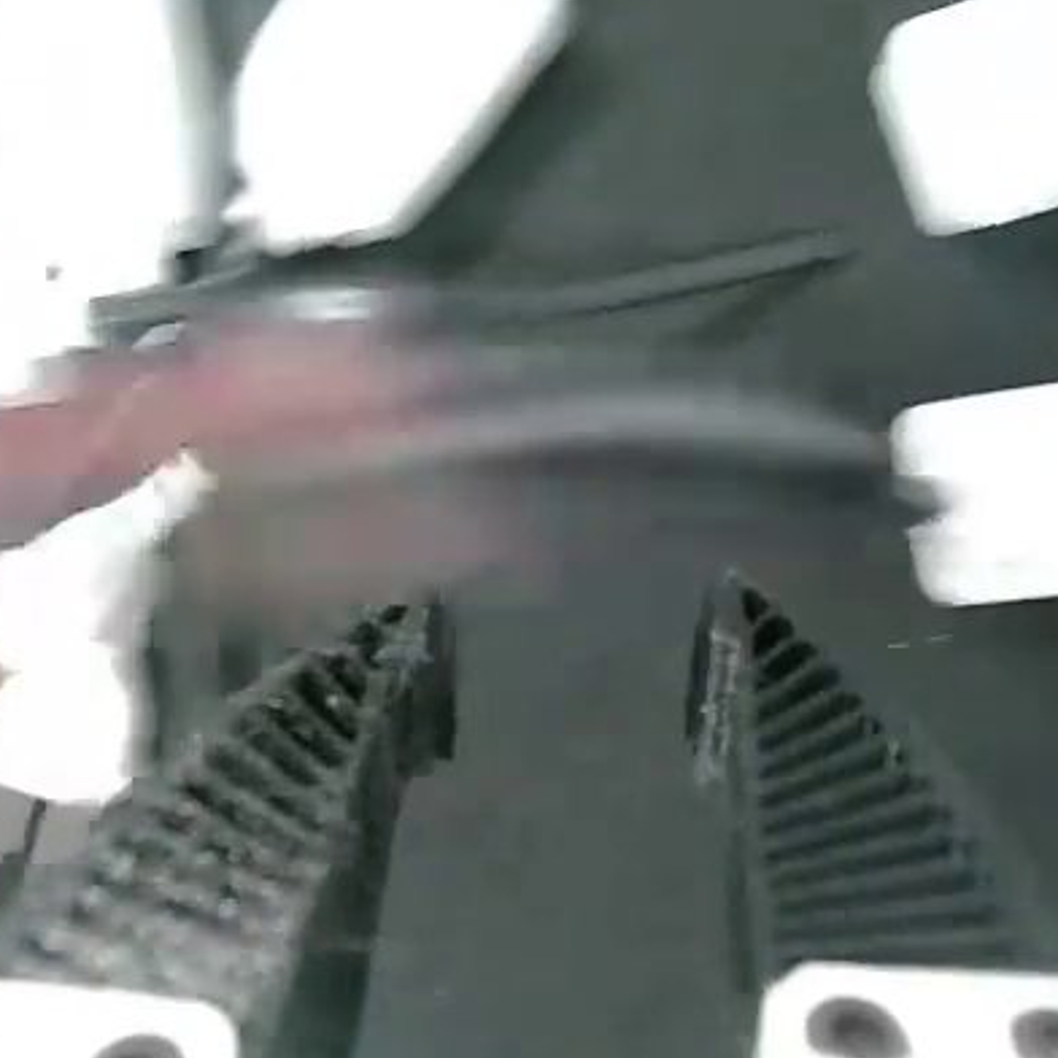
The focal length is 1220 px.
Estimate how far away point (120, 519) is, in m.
0.203
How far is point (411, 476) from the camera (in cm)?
19.8
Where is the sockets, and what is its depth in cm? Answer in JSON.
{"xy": [390, 47], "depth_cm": 17.8}
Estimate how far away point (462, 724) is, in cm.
19.7
